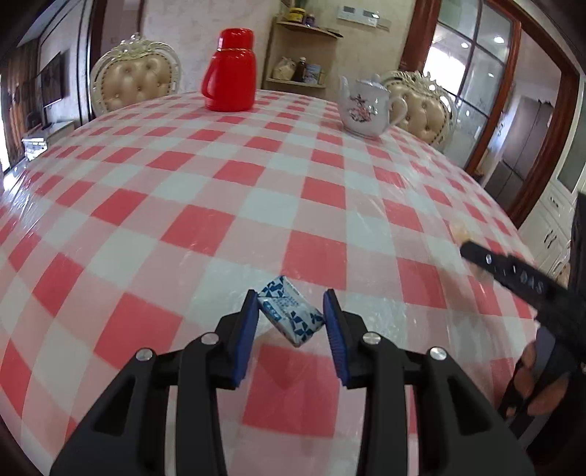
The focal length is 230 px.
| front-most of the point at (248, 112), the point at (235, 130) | point at (235, 130) |
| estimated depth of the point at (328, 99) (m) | 1.216 |
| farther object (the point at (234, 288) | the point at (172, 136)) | point at (172, 136) |
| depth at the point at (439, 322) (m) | 0.164 |
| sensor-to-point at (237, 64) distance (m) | 0.409 |
